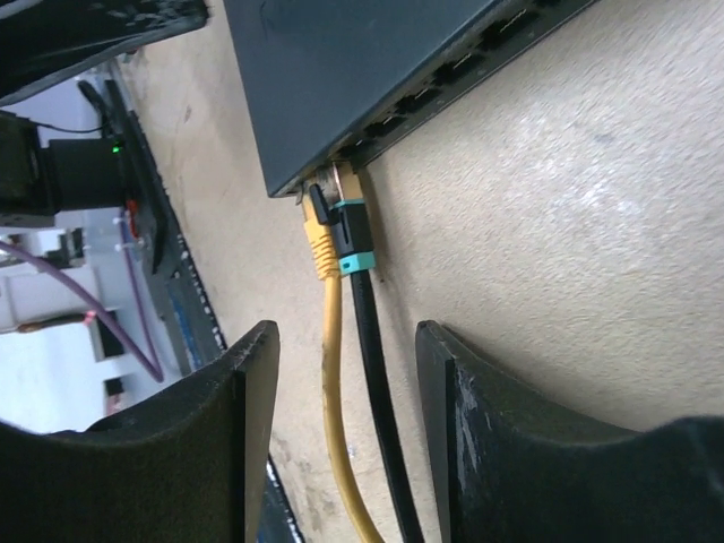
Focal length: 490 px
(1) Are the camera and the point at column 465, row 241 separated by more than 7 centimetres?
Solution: Yes.
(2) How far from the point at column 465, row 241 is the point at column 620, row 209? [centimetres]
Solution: Around 4.3 centimetres, point to point.
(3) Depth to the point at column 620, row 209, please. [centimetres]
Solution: 9.9 centimetres.
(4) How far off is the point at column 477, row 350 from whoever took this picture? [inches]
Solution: I'd say 5.4 inches.
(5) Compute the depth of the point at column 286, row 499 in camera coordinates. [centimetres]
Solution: About 28.1 centimetres.
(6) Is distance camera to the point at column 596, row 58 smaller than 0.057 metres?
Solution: No.
